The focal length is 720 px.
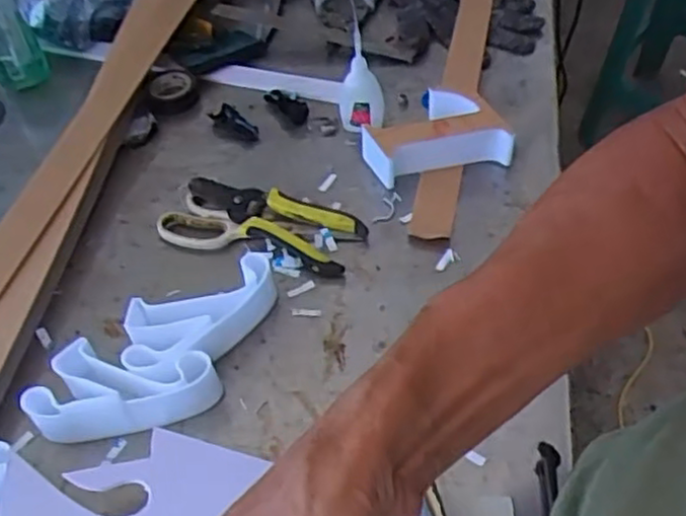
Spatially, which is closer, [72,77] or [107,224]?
[107,224]

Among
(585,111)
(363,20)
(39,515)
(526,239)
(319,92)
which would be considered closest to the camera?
(526,239)

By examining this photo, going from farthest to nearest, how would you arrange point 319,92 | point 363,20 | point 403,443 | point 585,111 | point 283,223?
point 585,111
point 363,20
point 319,92
point 283,223
point 403,443

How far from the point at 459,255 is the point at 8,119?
52.9 centimetres

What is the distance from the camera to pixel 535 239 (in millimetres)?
319

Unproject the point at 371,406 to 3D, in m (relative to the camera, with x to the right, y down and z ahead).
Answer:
(0.010, 0.054, 0.264)

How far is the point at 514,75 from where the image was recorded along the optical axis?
79.9 cm

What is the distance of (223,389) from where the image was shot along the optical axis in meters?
0.56

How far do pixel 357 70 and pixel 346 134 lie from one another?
69mm

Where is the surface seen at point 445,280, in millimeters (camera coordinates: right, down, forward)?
(88, 19, 623)

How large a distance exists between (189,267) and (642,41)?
159.3 centimetres

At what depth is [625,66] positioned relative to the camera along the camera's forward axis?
189.7cm

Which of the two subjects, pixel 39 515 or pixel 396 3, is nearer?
pixel 39 515

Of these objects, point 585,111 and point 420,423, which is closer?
point 420,423

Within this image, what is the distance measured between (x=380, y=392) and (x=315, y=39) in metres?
0.66

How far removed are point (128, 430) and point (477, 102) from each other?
432 millimetres

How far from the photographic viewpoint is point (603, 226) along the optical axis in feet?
1.05

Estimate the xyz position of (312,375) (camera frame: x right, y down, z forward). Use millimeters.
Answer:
(-24, 93, 568)

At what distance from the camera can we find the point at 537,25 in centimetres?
85.7

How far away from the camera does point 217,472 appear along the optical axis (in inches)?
19.68

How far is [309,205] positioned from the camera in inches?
26.36

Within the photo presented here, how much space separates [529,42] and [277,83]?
0.971 ft

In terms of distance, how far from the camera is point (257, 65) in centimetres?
83.2
